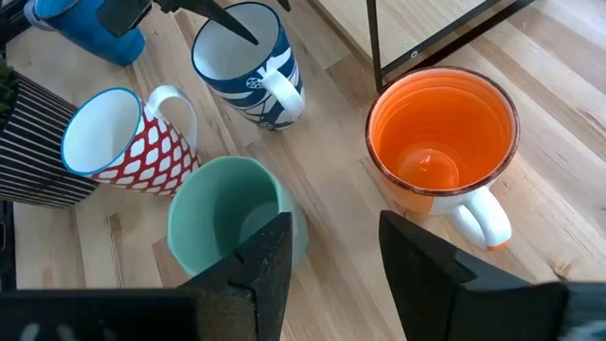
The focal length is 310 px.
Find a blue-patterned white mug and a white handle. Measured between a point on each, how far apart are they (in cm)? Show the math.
Blue-patterned white mug: pixel (266, 81), depth ≈ 24.4 cm
White handle: pixel (480, 221), depth ≈ 18.2 cm
Difference across the image ≈ 16.9 cm
Depth difference = 24.4 - 18.2 = 6.2 cm
Total distance = √(difference across the image² + depth difference²) = √(16.9² + 6.2²) = 18.0 cm
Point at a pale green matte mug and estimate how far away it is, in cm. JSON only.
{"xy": [232, 195], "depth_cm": 27.0}
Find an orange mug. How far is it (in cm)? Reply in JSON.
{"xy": [442, 123], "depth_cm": 23.3}
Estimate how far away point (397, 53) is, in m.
0.28
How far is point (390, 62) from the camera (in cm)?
27.7
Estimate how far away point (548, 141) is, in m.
0.26
